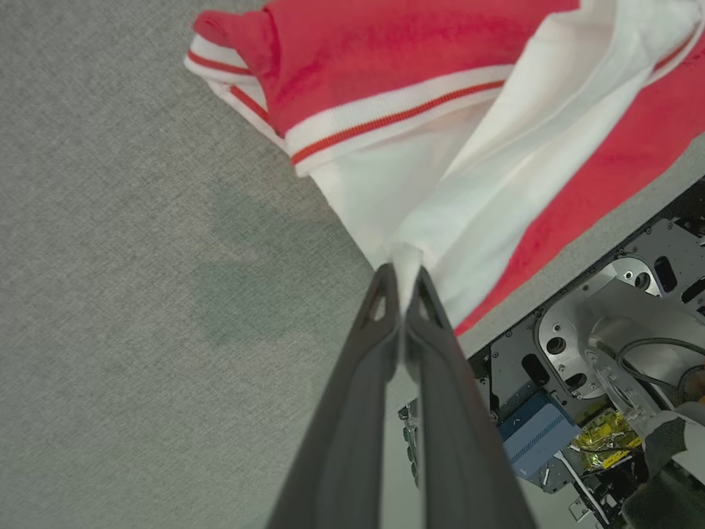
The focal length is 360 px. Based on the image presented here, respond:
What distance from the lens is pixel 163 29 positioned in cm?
14.4

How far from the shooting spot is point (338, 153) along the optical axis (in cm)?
15.1

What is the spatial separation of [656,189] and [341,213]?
0.641ft

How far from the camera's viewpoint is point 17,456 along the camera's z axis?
0.684 feet

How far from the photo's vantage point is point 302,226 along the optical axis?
17.4 centimetres

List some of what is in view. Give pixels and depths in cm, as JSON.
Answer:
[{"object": "garment", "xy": [399, 44], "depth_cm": 14.2}]

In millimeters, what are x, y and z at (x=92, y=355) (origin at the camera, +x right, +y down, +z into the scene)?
(-128, 45, 190)

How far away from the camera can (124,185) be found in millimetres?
163

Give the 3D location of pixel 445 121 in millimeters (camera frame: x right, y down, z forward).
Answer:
(42, -64, 155)

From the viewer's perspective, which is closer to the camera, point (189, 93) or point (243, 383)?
point (189, 93)

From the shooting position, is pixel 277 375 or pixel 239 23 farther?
pixel 277 375

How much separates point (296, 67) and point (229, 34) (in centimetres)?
2.5

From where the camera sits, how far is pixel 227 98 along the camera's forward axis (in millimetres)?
150

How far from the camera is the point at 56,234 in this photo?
0.169 metres

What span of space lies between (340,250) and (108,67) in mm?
122

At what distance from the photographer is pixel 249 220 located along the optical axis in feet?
0.563

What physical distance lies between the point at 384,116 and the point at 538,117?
0.202ft

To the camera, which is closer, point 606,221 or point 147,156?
point 147,156
